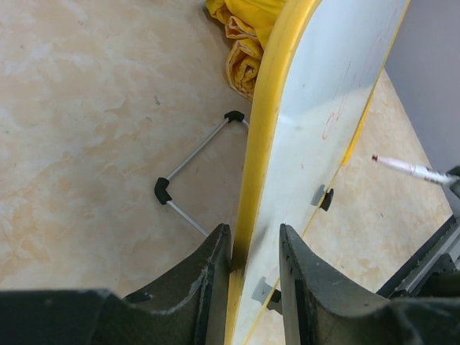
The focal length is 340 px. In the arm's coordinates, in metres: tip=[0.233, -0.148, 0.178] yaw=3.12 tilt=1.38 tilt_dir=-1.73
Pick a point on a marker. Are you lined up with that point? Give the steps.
Marker: at (431, 177)
Spot straight below the gripper: (254, 233)
Gap right in the image: about 0.163 m
Gap up in the image: about 0.077 m
Image right, in the arm's axes = (cos(yaw), sin(yaw)) = (cos(3.12), sin(3.12)) = (-1.000, 0.022)
Image up, in the arm's axes = (-sin(yaw), cos(yaw)) = (-0.022, -1.000)
Move = gap right * image right + gap up * image up = 0.163 * (-1.000, 0.022) + 0.077 * (-0.022, -1.000) = (-0.165, -0.073) m
Goal = tip + move = (0.233, -0.148) + (-0.165, -0.073) = (0.068, -0.221) m
Length of the move = sqrt((-0.165)^2 + (-0.073)^2) = 0.180 m
Lined up (within 0.02 m)? 0.180 >= 0.02, so no
